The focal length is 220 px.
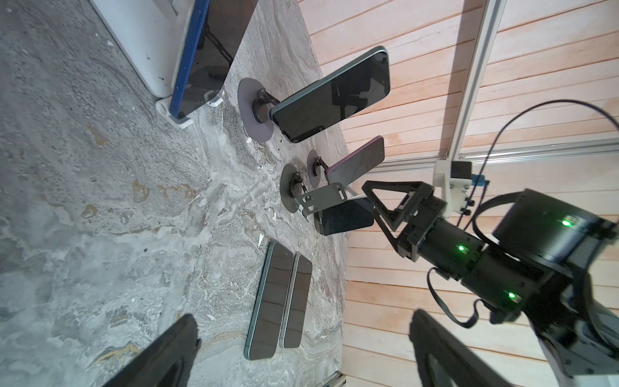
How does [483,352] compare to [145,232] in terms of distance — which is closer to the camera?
[145,232]

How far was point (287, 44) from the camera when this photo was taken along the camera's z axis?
418mm

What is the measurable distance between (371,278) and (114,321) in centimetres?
78.4

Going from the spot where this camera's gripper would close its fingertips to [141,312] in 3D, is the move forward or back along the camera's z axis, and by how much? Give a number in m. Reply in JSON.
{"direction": "forward", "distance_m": 0.076}

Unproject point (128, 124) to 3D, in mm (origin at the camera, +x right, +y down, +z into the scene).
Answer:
(-134, -54, 167)

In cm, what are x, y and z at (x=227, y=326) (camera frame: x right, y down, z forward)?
(-8.7, 13.6, 25.1)

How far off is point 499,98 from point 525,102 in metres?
0.075

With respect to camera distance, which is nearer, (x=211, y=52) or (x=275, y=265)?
(x=211, y=52)

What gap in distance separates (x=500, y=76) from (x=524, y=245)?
58.3 cm

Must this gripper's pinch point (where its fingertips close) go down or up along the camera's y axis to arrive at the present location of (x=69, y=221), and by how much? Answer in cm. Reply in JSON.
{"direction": "up", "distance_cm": 3.8}

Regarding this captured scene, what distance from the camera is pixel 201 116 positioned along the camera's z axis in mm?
230

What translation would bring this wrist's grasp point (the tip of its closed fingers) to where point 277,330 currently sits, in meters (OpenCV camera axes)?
(-0.039, 0.137, 0.241)

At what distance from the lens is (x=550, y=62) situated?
531 mm

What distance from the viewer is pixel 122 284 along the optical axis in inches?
6.28

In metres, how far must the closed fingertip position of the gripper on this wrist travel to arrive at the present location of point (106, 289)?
0.147

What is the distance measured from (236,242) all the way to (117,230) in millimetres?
126

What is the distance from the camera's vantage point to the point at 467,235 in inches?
10.64

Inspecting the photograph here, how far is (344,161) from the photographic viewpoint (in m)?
0.458

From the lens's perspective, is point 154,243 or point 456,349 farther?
point 154,243

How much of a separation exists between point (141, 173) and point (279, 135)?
0.236 meters

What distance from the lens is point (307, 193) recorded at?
369mm

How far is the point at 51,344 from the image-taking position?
12.6 centimetres

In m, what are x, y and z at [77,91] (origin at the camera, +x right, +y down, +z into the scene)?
(-0.147, -0.067, 0.141)

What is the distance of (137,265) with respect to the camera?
16.9cm

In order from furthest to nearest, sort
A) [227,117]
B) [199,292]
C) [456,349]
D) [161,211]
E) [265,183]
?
[265,183] > [227,117] > [199,292] > [161,211] > [456,349]

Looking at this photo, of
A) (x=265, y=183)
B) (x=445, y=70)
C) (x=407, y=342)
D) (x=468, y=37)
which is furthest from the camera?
(x=407, y=342)
